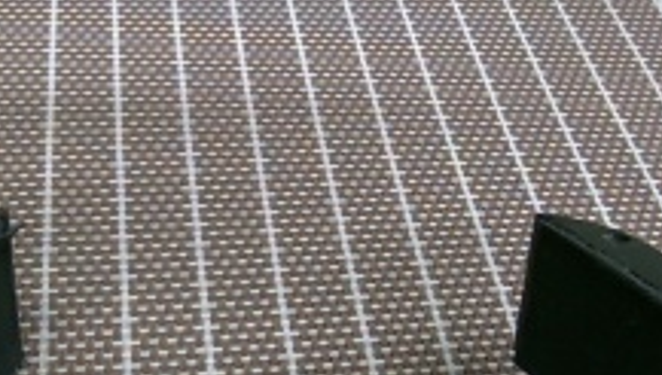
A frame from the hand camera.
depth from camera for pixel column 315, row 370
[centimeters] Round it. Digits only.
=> 10
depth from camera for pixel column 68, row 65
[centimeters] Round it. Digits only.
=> 13
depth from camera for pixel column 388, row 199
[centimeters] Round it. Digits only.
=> 13
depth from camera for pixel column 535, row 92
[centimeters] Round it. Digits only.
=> 15
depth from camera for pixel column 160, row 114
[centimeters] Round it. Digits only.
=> 12
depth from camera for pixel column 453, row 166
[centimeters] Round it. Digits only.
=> 13
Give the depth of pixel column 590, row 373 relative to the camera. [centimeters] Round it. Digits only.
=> 8
